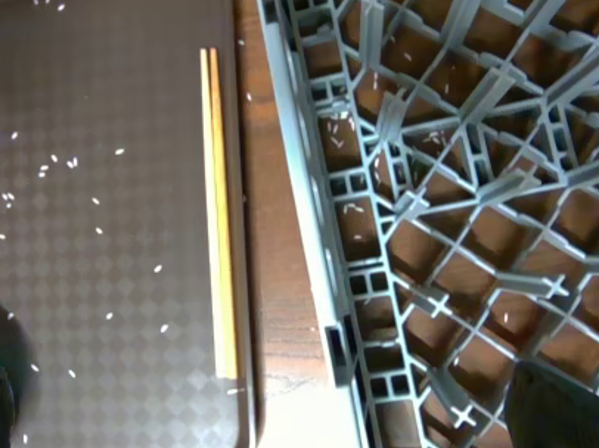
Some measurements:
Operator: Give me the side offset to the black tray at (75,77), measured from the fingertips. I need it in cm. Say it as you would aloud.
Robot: fifteen centimetres to the left
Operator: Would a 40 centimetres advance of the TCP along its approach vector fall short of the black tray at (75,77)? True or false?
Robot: false
